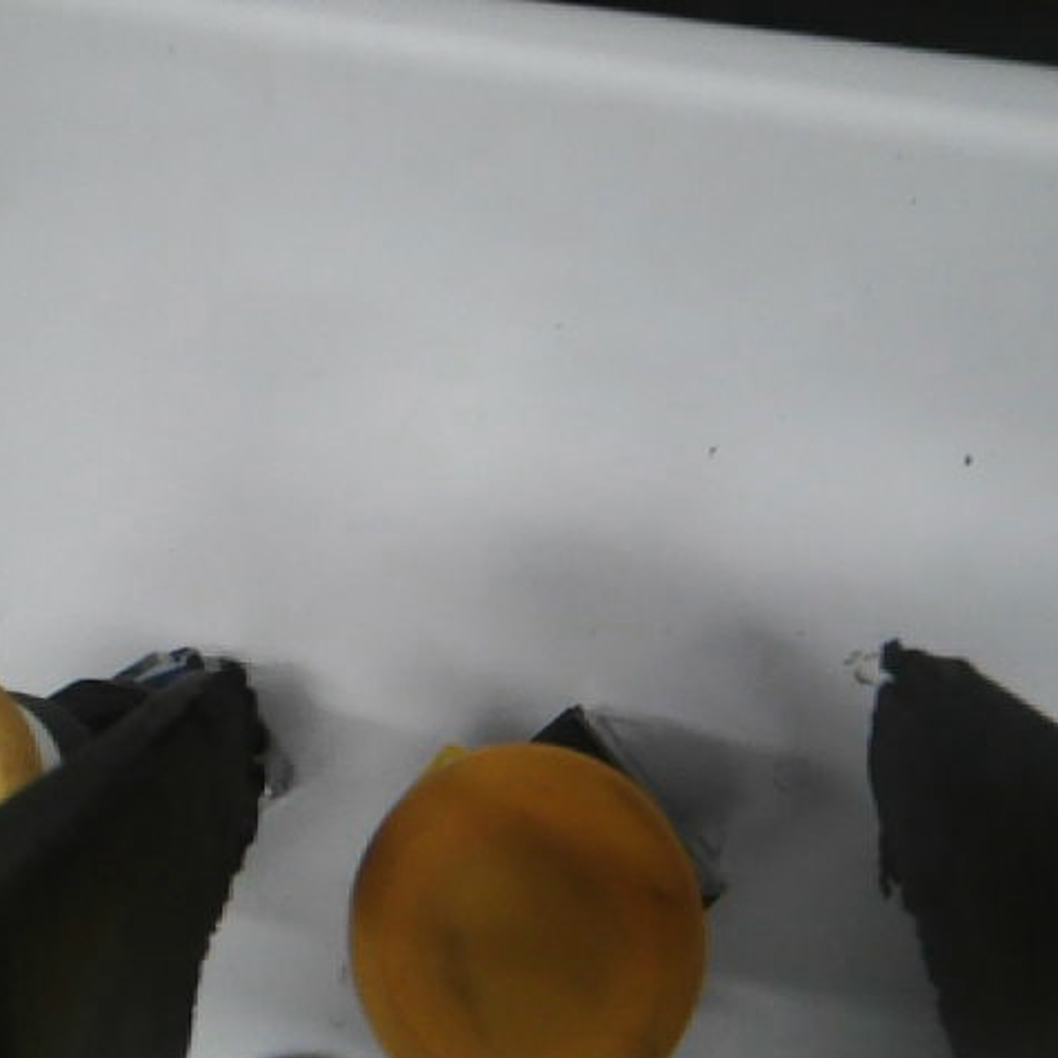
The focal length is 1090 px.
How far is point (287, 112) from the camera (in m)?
0.22
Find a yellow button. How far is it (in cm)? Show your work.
Position in the image: (527, 912)
Opposite edges: (352, 905), (701, 905)
Size in the image = 701 − 352 = 349 px
True size ≈ 3.6 cm
Depth = focal length × true size ÷ size in the image = 1090 × 3.6 ÷ 349 = 11.2 cm
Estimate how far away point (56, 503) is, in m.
0.20
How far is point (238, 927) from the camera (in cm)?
18.3
